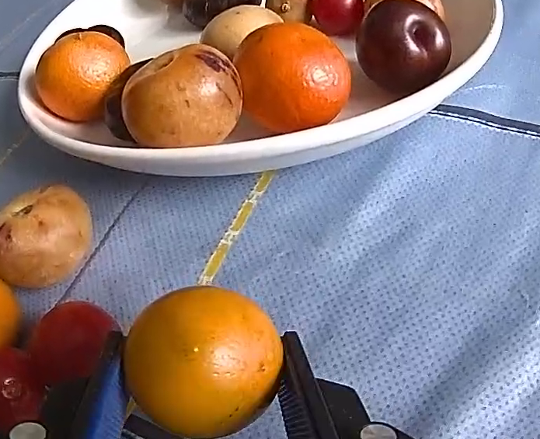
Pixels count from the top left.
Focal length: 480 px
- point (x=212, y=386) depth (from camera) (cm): 10
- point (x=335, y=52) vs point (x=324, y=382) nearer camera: point (x=324, y=382)
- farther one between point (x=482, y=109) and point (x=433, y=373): point (x=482, y=109)
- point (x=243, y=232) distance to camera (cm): 18
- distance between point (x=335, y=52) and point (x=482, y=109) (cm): 8
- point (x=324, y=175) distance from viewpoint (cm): 19
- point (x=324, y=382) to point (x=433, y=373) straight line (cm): 5
